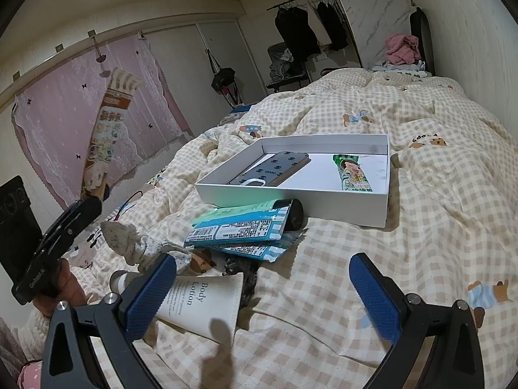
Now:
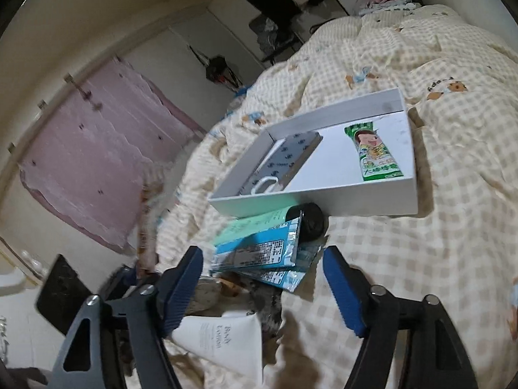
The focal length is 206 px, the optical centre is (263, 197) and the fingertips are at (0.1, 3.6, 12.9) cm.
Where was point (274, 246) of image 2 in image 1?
[262, 224]
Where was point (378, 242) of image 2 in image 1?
[351, 239]
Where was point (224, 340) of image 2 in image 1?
[196, 299]
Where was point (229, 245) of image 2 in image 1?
[212, 222]
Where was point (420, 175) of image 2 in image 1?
[391, 201]
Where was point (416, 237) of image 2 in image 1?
[382, 243]
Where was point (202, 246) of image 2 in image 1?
[179, 223]
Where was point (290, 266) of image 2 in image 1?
[274, 241]
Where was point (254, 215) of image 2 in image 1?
[238, 205]
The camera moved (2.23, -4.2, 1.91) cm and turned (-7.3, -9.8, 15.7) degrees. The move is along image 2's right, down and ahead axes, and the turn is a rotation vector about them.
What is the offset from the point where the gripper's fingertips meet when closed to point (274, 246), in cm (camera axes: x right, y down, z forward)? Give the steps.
In image 1: (262, 224)
Lens distortion: small
With the camera's turn undone = (262, 224) rotated by (7.3, 9.8, -15.7) degrees = (301, 192)
Parallax in y = 192 − 246 = -54 px
Pixels from centre = 192 − 197 = -5 px
Depth = (focal length × move down − pixels from centre × move ahead) / parallax = (206 × (-4.2) − (-5) × 1.91) / (-54) = (-865.2 − (-9.55)) / (-54) = -855.65 / (-54) = 15.8 cm
Right of the camera ≈ 0.9 cm
Down from the camera ≈ 3.9 cm
From the fingertips = (right, down, depth) − fingertips = (0.9, 3.9, 15.8) − (0.1, 3.6, 12.9) = (0.8, 0.3, 2.9) cm
Would the fingertips close on that exact spot? no
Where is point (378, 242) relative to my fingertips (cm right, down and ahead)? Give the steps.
In image 1: (351, 239)
Lens distortion: too large to triangulate
Estimated depth ≈ 12.6 cm
Right of the camera ≈ 8.1 cm
Down from the camera ≈ 3.2 cm
From the fingertips = (right, down, depth) − fingertips = (8.1, 3.2, 12.6) − (0.1, 3.6, 12.9) = (8.0, -0.4, -0.3) cm
Would the fingertips close on that exact spot? no
